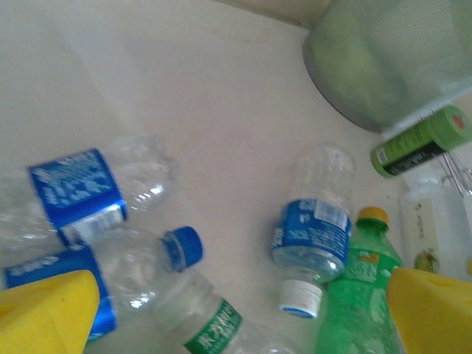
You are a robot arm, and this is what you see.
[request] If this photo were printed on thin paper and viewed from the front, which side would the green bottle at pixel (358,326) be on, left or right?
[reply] right
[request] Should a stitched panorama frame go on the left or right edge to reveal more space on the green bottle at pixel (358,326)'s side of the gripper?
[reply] right
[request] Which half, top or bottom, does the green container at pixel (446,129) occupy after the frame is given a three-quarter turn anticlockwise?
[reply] bottom
